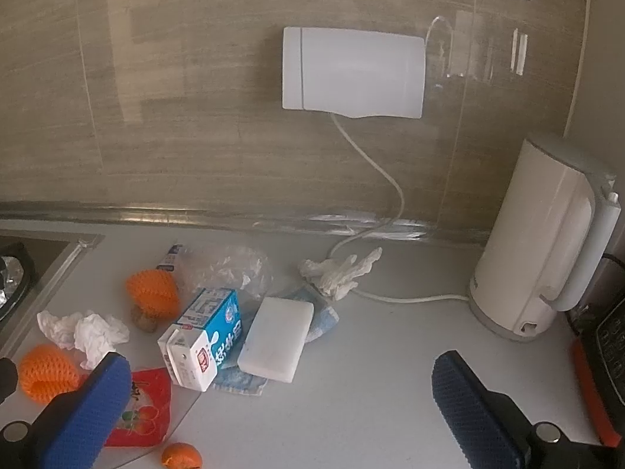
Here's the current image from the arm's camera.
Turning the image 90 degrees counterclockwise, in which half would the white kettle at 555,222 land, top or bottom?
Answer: top
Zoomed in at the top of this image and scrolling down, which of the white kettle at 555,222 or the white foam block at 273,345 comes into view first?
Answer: the white kettle
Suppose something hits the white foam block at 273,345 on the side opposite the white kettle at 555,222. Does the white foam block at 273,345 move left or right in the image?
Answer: right
